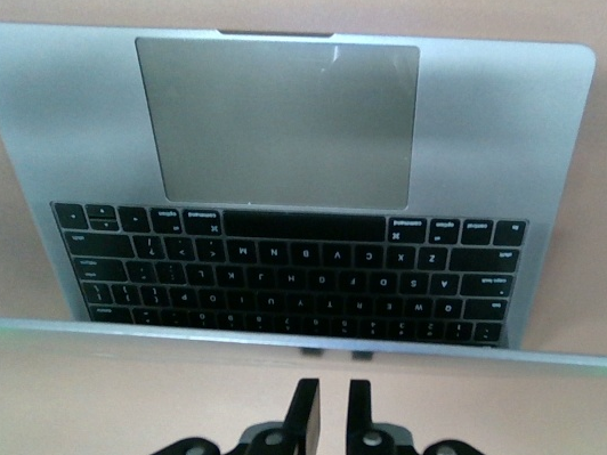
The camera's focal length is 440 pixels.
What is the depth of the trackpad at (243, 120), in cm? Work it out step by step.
Actual size ~ 13.5 cm
Edge pixels: (151, 117), (412, 128)
Size in the image = sqrt((412 - 151)**2 + (128 - 117)**2) = 261 px
Distance from the camera = focal length * actual size / size in the image = 440 * 13.5 / 261 = 22.8 cm
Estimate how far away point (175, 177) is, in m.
0.243
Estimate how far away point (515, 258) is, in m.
0.262
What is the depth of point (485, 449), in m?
0.363
